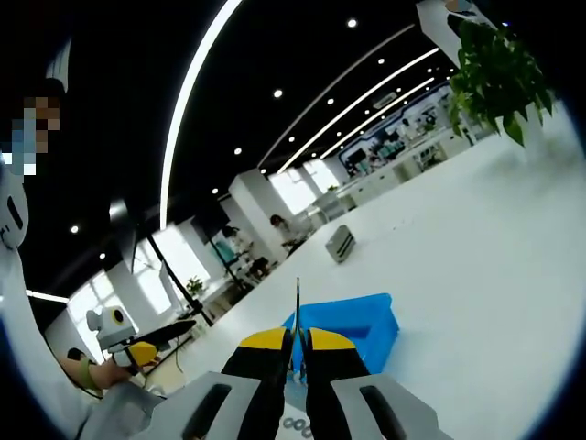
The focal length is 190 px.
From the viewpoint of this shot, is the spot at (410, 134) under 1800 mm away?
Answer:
No
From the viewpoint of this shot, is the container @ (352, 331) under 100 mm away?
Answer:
No
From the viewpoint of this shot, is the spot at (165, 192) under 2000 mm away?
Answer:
No
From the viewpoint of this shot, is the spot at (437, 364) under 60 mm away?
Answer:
No
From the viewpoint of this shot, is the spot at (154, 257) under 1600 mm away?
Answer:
No
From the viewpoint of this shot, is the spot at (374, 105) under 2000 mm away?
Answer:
No
